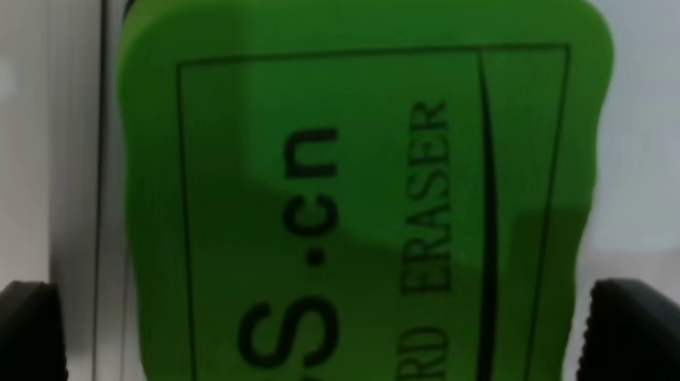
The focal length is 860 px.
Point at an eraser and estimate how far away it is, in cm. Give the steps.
Pixel: (359, 209)
Edge pixels: (125, 191), (593, 191)
Apparent size = 593 − 125 = 468 px
Physical size ≈ 5.7 cm
Distance = focal length × physical size ÷ apparent size = 860 × 5.7 ÷ 468 = 10.5 cm
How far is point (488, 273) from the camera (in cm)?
11.0
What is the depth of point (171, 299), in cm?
10.7
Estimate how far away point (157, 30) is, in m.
0.094
